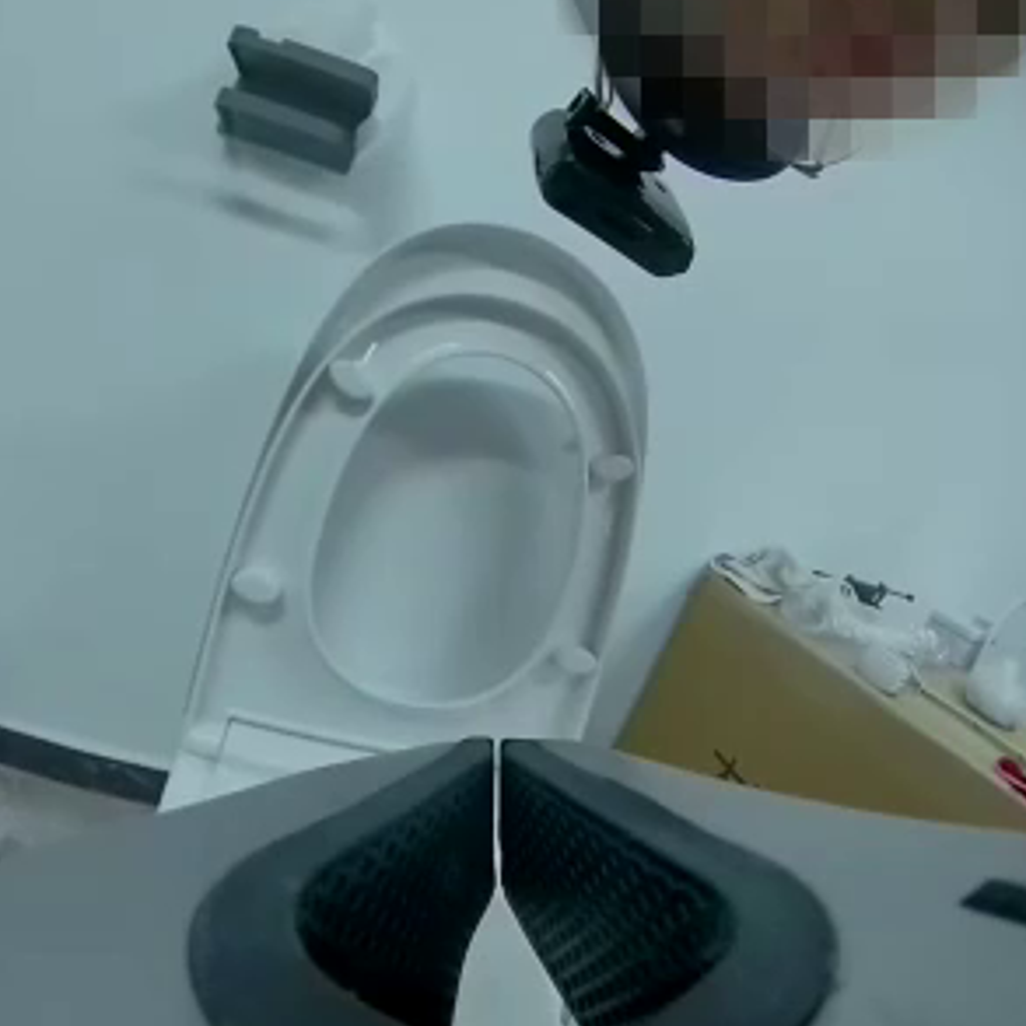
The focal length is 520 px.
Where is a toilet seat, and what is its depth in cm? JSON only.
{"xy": [432, 541], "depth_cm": 52.9}
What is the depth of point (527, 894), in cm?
9.2
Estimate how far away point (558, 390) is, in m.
0.491
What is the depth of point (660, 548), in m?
0.870
